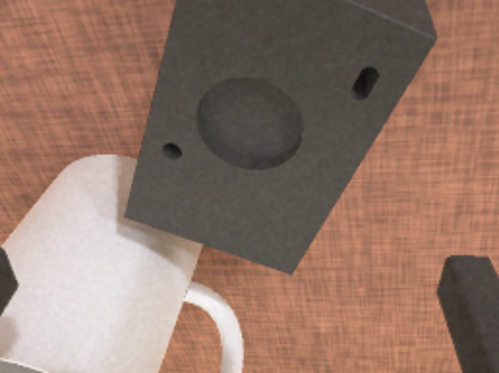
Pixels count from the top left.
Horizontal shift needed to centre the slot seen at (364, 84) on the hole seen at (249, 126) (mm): 36
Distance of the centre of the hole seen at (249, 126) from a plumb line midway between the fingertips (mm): 9
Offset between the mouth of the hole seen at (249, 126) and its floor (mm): 6
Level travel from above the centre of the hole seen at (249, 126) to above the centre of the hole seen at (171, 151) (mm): 27
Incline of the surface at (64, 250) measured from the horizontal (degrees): 90
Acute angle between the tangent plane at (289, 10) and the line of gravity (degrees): 90
